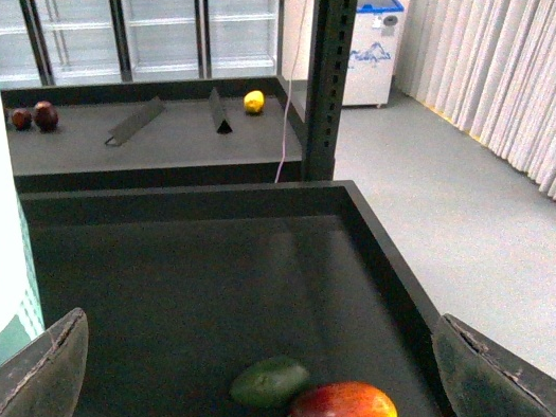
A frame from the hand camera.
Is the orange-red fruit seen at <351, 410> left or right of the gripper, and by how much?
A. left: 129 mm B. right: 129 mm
B. right: 129 mm
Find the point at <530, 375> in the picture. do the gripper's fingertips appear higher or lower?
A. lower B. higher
B. higher
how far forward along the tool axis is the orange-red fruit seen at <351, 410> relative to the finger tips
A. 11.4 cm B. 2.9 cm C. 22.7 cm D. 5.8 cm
C. 22.7 cm
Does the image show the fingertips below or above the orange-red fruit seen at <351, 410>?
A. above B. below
A. above
